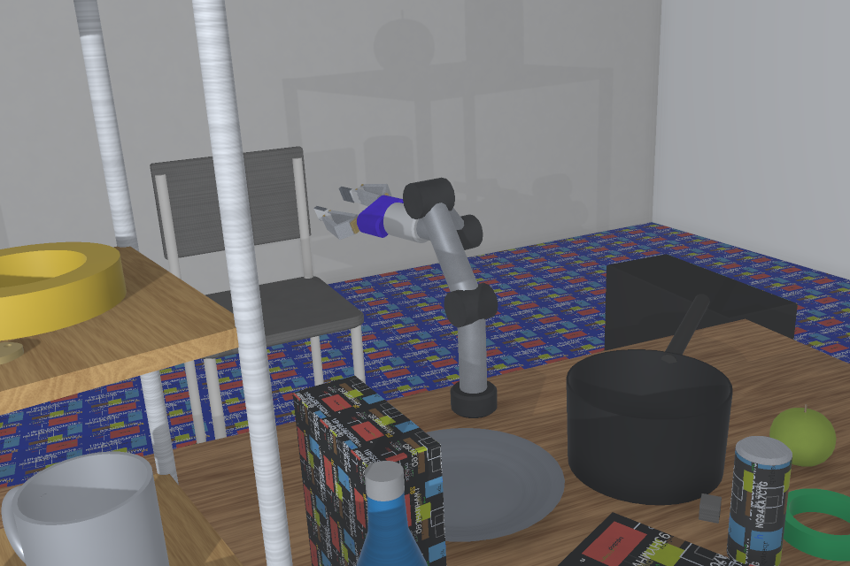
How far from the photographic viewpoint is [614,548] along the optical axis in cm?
84.9

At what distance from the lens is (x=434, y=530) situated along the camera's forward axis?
2.303ft

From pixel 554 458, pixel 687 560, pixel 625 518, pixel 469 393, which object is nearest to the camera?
pixel 687 560

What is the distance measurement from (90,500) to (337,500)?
0.849ft

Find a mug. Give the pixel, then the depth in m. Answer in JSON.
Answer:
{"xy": [85, 497], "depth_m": 0.523}

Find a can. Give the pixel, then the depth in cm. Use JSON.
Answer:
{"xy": [759, 500], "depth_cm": 79.4}

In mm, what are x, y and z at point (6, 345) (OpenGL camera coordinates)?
(-217, -32, -413)

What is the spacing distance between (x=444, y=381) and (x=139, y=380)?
43.04 inches

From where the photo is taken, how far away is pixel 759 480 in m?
0.788

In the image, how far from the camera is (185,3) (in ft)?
10.469

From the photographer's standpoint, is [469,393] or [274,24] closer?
[469,393]

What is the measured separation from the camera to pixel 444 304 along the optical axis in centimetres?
114.6

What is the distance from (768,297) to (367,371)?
1.349 meters

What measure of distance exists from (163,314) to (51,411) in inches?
97.90

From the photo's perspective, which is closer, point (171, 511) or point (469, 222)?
point (171, 511)

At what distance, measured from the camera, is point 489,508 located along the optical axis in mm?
945

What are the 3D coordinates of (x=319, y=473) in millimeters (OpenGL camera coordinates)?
(-102, -184, -768)

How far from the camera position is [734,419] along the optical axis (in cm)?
112.6

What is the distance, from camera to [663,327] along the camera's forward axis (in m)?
2.252
